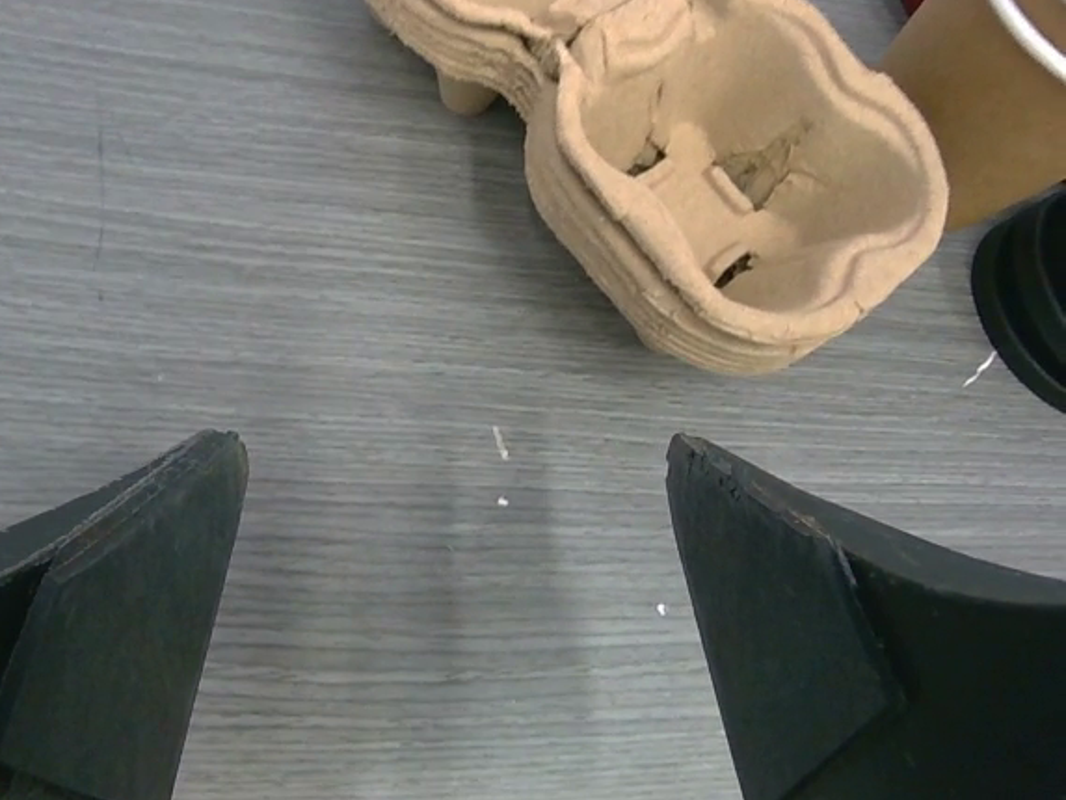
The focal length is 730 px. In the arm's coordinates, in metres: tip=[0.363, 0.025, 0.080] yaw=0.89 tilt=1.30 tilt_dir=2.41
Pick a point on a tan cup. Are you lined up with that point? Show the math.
Tan cup: pixel (988, 99)
Where the gripper would land if lowered vertically: (420, 519)
Error right in the image ≈ 0.155 m
Error up in the image ≈ 0.111 m
Image right, in the arm's axes = (cos(yaw), sin(yaw)) = (cos(0.89), sin(0.89)) = (0.629, 0.777)
Image up, in the arm's axes = (-sin(yaw), cos(yaw)) = (-0.777, 0.629)
Move = error right * image right + error up * image up = 0.155 * (0.629, 0.777) + 0.111 * (-0.777, 0.629) = (0.011, 0.190) m
Goal = tip + move = (0.363, 0.025) + (0.011, 0.190) = (0.374, 0.215) m
Distance to move = sqrt(0.011^2 + 0.190^2) = 0.190 m
Lined up (within 0.02 m)? 0.190 >= 0.02, so no
